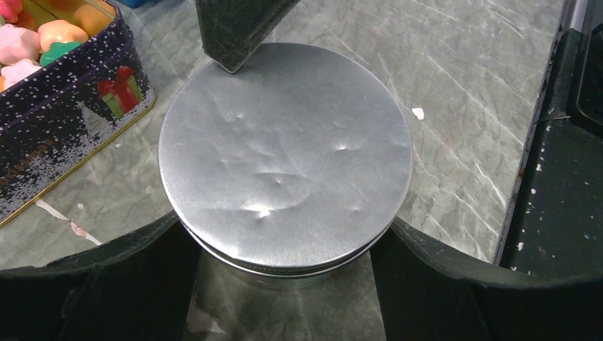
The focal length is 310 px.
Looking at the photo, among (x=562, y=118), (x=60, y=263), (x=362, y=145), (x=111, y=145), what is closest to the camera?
(x=60, y=263)

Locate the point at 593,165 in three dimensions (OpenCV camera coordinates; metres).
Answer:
(0.197, -0.004, 0.204)

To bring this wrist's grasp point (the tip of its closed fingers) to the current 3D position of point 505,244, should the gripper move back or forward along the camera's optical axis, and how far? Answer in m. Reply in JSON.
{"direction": "forward", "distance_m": 0.022}

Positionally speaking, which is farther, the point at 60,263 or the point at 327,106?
the point at 327,106

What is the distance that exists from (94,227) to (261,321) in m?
0.091

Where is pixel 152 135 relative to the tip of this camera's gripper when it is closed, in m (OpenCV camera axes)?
(-0.077, -0.038, 0.021)

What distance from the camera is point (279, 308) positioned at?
0.461 ft

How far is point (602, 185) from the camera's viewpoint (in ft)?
0.647

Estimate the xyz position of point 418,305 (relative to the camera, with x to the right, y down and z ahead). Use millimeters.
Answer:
(32, 36, 83)

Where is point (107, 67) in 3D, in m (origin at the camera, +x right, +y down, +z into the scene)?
(-0.087, -0.047, 0.137)

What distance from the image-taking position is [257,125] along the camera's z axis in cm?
9.9

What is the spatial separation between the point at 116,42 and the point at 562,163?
0.270 m

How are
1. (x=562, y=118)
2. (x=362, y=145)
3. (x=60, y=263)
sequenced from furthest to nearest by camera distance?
1. (x=562, y=118)
2. (x=362, y=145)
3. (x=60, y=263)

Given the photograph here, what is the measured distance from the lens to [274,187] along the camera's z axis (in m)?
0.091

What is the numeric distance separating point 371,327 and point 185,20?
224mm

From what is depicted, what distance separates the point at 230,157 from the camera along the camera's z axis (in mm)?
94

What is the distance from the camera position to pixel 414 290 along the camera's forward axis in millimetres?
86

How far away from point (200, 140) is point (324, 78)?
1.87 inches

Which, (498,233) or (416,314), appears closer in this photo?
(416,314)

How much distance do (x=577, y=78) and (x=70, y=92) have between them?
1.095 ft

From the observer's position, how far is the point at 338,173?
9.4 cm

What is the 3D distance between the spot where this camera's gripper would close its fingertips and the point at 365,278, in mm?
52

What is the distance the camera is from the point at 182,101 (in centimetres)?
10.1

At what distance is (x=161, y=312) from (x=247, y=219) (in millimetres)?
43

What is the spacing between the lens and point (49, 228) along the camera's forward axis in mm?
142

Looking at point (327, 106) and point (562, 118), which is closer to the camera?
point (327, 106)

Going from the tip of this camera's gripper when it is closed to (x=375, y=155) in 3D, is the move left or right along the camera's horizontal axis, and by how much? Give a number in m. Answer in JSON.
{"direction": "right", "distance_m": 0.030}
